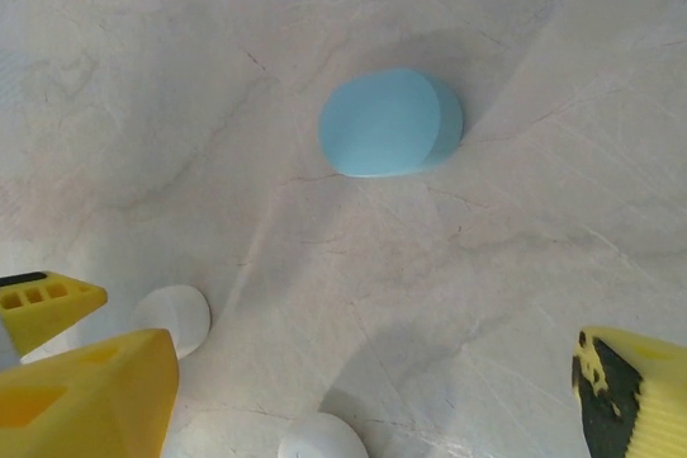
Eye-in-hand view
- I'm wondering whether the blue case is less wide than 2 in.
- Yep
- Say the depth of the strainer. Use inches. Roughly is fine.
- No strainer visible
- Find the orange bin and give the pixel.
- Not in this picture
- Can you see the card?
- Nope
